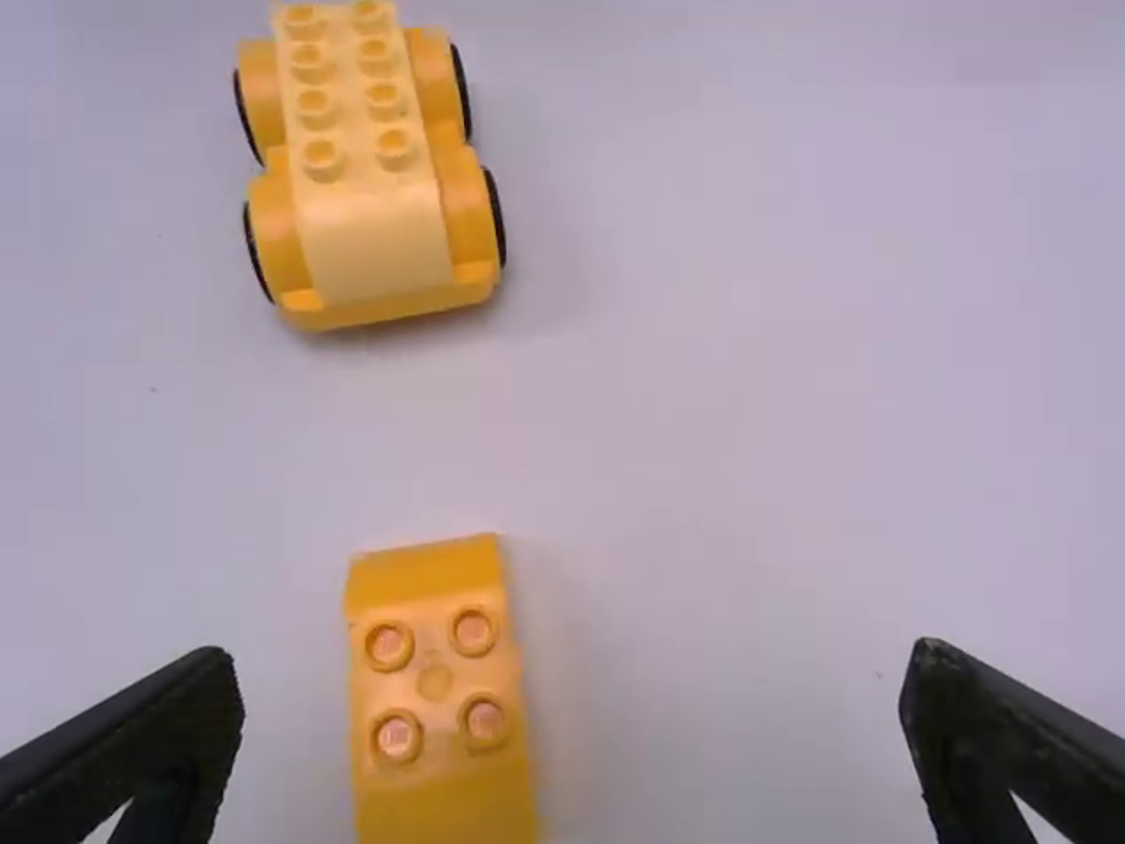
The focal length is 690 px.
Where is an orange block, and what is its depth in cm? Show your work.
Pixel: (433, 591)
Endpoints: (348, 700), (522, 688)
Apparent size = sqrt((522 - 348)^2 + (700 - 688)^2) = 174 px
Physical size: about 3.2 cm
Distance = focal length * physical size / apparent size = 690 * 3.2 / 174 = 12.7 cm
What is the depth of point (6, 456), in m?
0.164
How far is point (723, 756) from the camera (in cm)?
14.4
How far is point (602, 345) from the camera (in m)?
0.185
